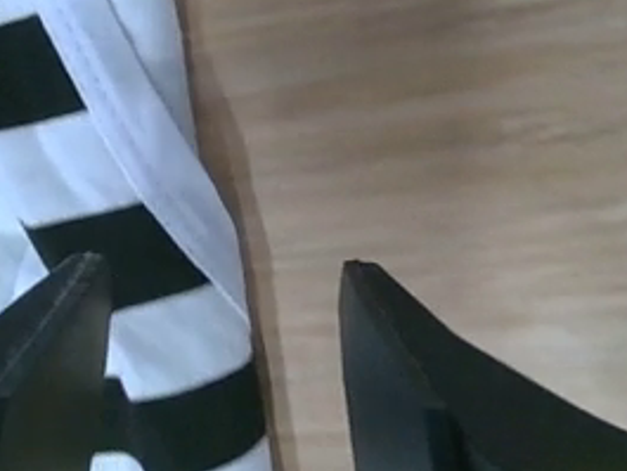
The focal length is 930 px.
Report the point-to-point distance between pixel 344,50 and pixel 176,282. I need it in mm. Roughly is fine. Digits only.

54

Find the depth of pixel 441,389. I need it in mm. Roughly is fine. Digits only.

92

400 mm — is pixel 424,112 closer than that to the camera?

yes

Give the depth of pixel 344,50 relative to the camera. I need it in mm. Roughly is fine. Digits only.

168

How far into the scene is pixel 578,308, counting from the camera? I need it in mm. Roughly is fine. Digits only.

175

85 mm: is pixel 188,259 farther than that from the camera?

yes

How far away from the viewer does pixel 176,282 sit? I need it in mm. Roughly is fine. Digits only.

177

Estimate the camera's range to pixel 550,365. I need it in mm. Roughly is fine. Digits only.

181

